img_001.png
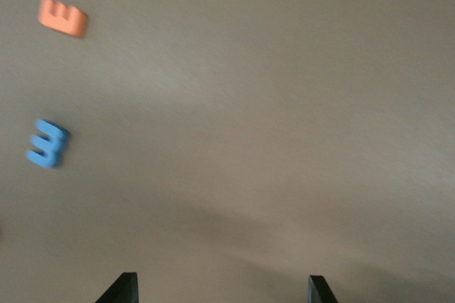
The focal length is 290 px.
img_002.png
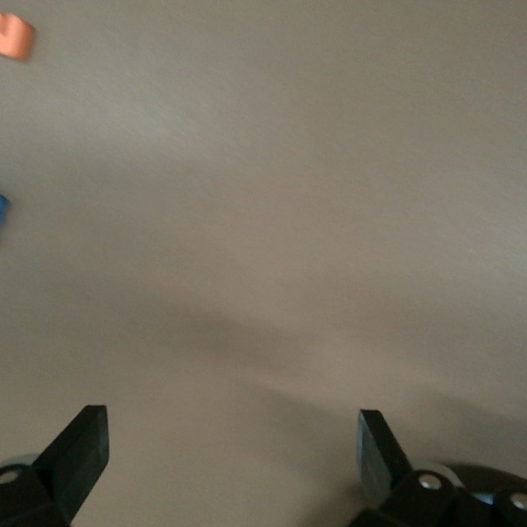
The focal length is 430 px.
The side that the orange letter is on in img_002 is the left.
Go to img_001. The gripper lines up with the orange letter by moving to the left.
